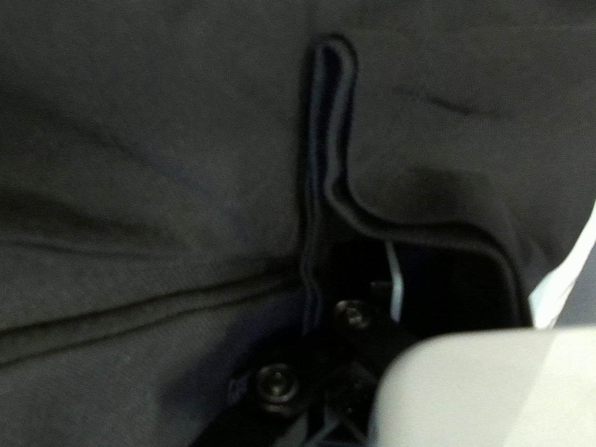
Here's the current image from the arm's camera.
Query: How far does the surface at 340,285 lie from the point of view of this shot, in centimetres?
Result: 12.4 cm
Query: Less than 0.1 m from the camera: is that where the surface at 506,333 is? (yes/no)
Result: yes
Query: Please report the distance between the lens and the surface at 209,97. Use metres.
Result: 0.091 m
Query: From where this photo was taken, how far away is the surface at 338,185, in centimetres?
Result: 12.1 cm
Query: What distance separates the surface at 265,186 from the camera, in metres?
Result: 0.110 m
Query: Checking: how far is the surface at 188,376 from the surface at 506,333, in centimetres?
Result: 7.1 cm
